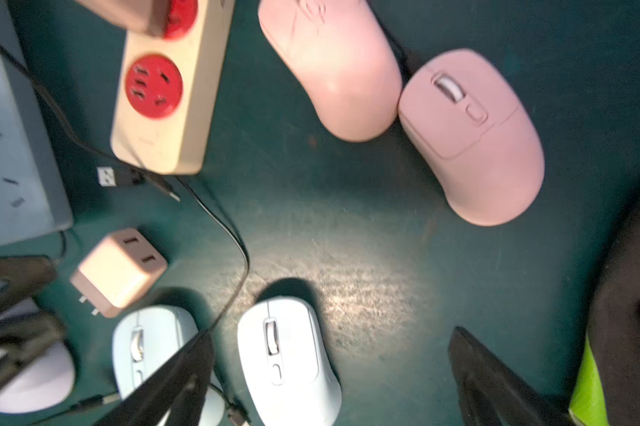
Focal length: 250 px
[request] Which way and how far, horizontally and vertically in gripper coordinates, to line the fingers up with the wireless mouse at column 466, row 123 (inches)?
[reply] right by 3.0 in / up by 2.6 in
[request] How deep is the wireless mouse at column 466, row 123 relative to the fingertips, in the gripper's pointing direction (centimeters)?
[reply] 8.8 cm
